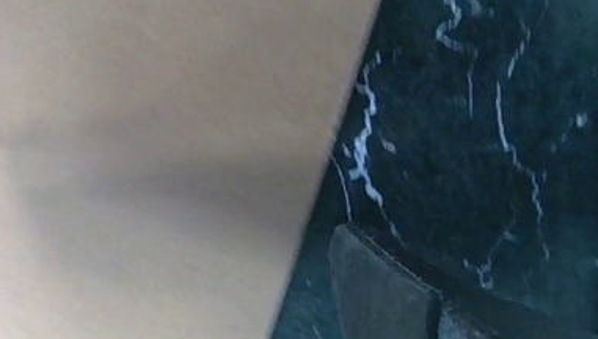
* **the surface at x=22, y=273 distance to camera:** 19.3 cm
* **viewer distance to the surface at x=196, y=142:** 14.9 cm
* **depth reading for the surface at x=277, y=41:** 13.0 cm
* **the surface at x=396, y=245 z-depth:** 12.9 cm
* **the surface at x=471, y=242 depth from viewpoint:** 14.9 cm
* **sensor-to-surface at x=399, y=94 distance:** 13.2 cm
* **distance from camera to the surface at x=211, y=25:** 13.1 cm
